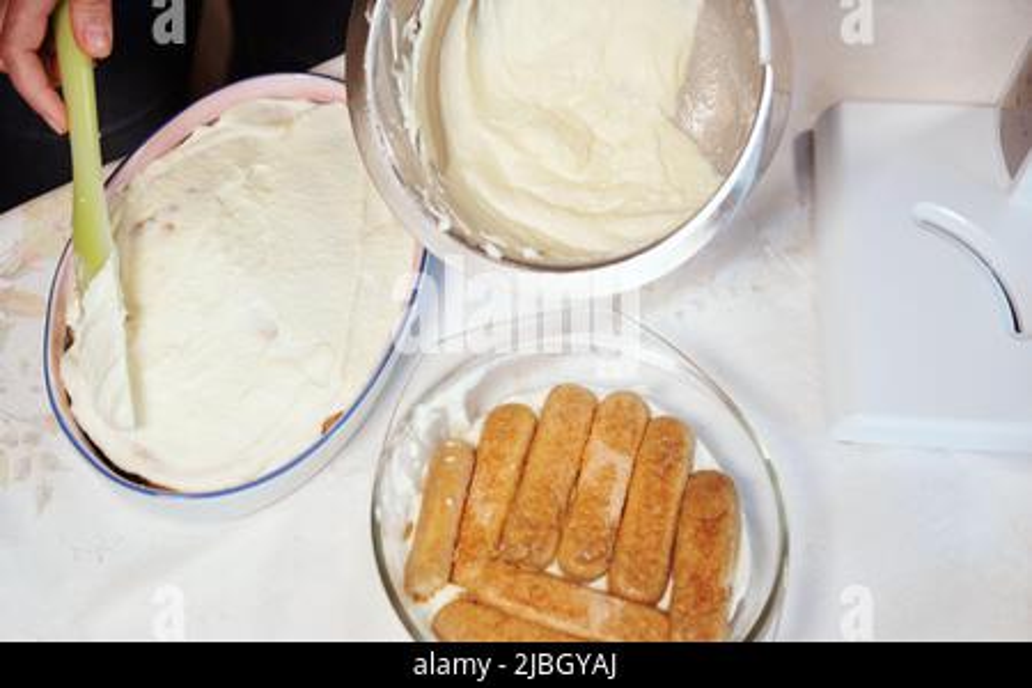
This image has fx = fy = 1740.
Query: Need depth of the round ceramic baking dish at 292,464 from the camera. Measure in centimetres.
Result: The round ceramic baking dish at 292,464 sits about 93.0 centimetres away.
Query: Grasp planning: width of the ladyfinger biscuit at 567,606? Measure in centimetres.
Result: Somewhere near 2.6 centimetres.
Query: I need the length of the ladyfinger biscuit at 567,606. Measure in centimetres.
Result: Looks like 10.4 centimetres.
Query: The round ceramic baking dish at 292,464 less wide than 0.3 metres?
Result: Yes
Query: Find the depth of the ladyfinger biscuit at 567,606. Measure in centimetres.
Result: I'd estimate 91.0 centimetres.
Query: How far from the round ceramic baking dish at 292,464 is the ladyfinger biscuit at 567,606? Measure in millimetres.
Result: ~165 millimetres
